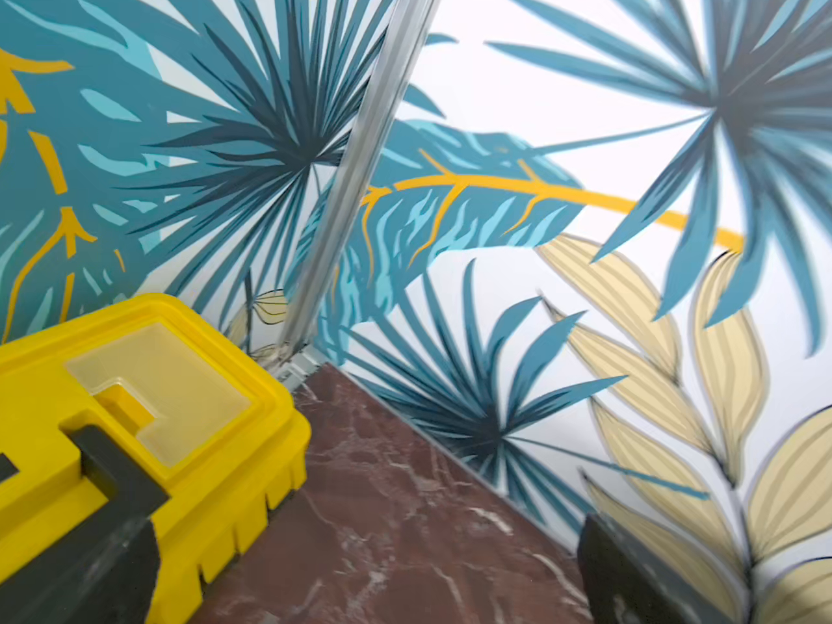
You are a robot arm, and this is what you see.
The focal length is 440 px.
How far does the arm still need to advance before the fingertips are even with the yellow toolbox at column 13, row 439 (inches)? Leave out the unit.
3.8
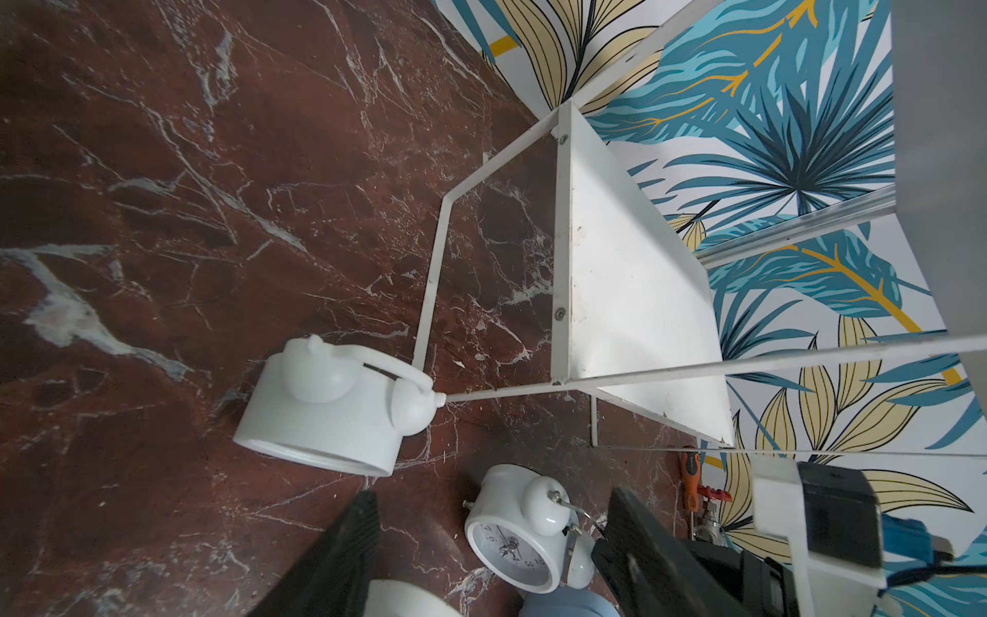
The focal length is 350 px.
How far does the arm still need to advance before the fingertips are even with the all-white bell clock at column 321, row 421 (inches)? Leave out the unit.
2.5
